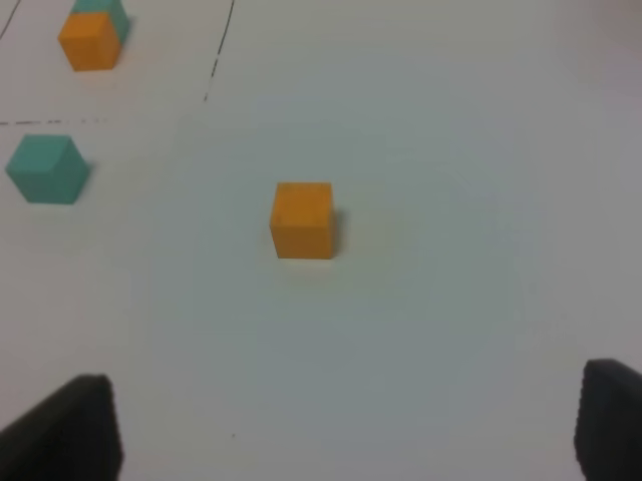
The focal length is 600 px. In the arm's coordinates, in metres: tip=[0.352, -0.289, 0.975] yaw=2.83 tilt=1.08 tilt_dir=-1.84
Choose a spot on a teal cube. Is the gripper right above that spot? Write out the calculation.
Teal cube: at (47, 169)
Going straight down, the gripper lands: below the image
Offset right in the image ~ -0.229 m
Offset up in the image ~ 0.292 m
Image right, in the arm's axes = (cos(yaw), sin(yaw)) = (cos(2.83), sin(2.83)) = (-0.952, 0.307)
Image up, in the arm's axes = (-sin(yaw), cos(yaw)) = (-0.307, -0.952)
Move = offset right * image right + offset up * image up = -0.229 * (-0.952, 0.307) + 0.292 * (-0.307, -0.952) = (0.128, -0.348) m
Target = tip + move = (0.352, -0.289) + (0.128, -0.348) = (0.480, -0.637) m
Distance to move = sqrt(0.128**2 + (-0.348)**2) = 0.371 m
Lined up (within 0.02 m)? 0.371 >= 0.02, so no
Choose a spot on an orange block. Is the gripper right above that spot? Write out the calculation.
Orange block: at (302, 220)
Going straight down, the gripper lands: below the image
Offset right in the image ~ -0.031 m
Offset up in the image ~ 0.220 m
Image right, in the arm's axes = (cos(yaw), sin(yaw)) = (cos(2.83), sin(2.83)) = (-0.952, 0.307)
Image up, in the arm's axes = (-sin(yaw), cos(yaw)) = (-0.307, -0.952)
Move = offset right * image right + offset up * image up = -0.031 * (-0.952, 0.307) + 0.220 * (-0.307, -0.952) = (-0.038, -0.219) m
Target = tip + move = (0.352, -0.289) + (-0.038, -0.219) = (0.314, -0.508) m
Distance to move = sqrt((-0.038)**2 + (-0.219)**2) = 0.222 m
Lined up (within 0.02 m)? 0.222 >= 0.02, so no
